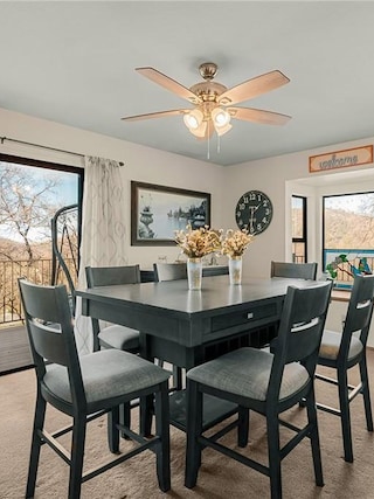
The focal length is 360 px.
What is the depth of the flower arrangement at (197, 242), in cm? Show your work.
Opposite edges: (175, 240), (220, 240)
Physical size ≈ 28.7 cm
Apparent size = 220 - 175 = 45 px
Distance = focal length · physical size / apparent size = 360 · 28.7 / 45 = 229.6 cm
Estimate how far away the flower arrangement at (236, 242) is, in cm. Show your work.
Opposite edges: (220, 237), (253, 237)
Physical size ≈ 23.7 cm
Apparent size = 253 - 220 = 33 px
Distance = focal length · physical size / apparent size = 360 · 23.7 / 33 = 258.5 cm
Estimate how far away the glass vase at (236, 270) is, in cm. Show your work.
Opposite edges: (235, 256), (235, 285)
Physical size ≈ 20.4 cm
Apparent size = 285 - 256 = 29 px
Distance = focal length · physical size / apparent size = 360 · 20.4 / 29 = 253.2 cm
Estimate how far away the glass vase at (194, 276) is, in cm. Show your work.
Opposite edges: (194, 258), (194, 290)
Physical size ≈ 20.4 cm
Apparent size = 290 - 258 = 32 px
Distance = focal length · physical size / apparent size = 360 · 20.4 / 32 = 229.5 cm
